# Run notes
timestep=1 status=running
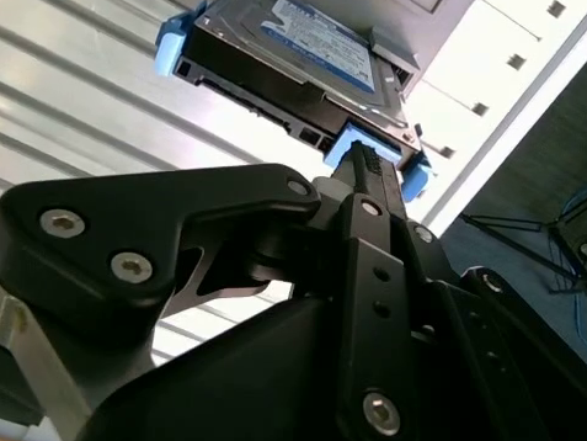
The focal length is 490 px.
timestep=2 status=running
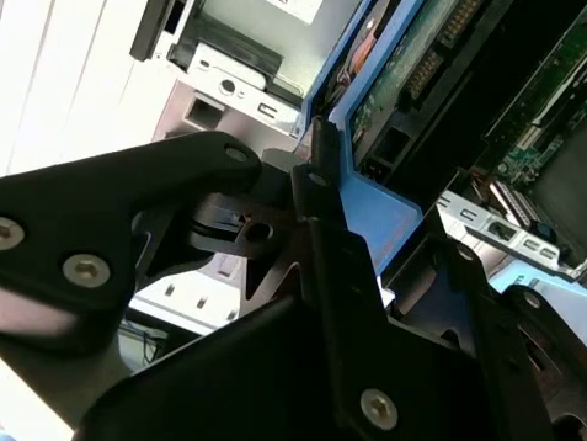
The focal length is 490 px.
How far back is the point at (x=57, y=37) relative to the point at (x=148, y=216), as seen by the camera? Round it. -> The additional distance from the camera to the point at (x=57, y=37), beyond the point at (x=148, y=216), is 35cm.
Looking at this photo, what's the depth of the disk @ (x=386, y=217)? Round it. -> The camera sees the disk @ (x=386, y=217) at a depth of 13cm.
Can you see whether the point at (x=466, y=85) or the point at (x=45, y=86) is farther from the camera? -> Between the point at (x=466, y=85) and the point at (x=45, y=86), the greater distance from the camera belongs to the point at (x=45, y=86).
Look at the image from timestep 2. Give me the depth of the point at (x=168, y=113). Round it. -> The range from the camera to the point at (x=168, y=113) is 47cm.
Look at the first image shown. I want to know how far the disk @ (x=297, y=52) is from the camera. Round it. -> Looking through the camera, the disk @ (x=297, y=52) is about 21cm away.
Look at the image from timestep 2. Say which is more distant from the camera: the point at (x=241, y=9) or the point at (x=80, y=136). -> Comparing the point at (x=80, y=136) and the point at (x=241, y=9), the more distant object is the point at (x=80, y=136).
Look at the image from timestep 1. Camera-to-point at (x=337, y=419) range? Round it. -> Relative to the camera, the point at (x=337, y=419) sits at a depth of 6cm.
